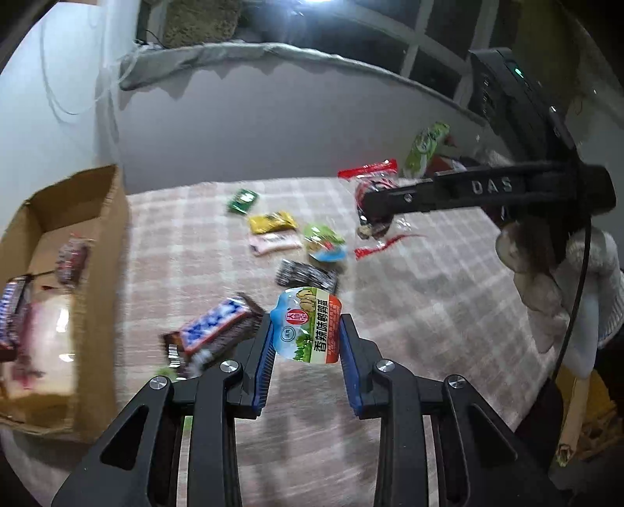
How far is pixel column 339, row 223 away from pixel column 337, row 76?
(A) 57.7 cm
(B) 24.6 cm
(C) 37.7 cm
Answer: (A) 57.7 cm
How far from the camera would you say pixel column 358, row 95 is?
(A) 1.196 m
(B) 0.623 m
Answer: (B) 0.623 m
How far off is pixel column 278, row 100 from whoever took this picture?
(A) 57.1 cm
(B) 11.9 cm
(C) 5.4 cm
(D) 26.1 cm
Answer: (A) 57.1 cm
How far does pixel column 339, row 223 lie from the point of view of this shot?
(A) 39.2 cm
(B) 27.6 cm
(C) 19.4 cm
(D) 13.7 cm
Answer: (B) 27.6 cm
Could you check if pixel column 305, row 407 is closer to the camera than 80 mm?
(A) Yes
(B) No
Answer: (B) No
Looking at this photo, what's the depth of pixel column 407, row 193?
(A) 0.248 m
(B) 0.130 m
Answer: (B) 0.130 m
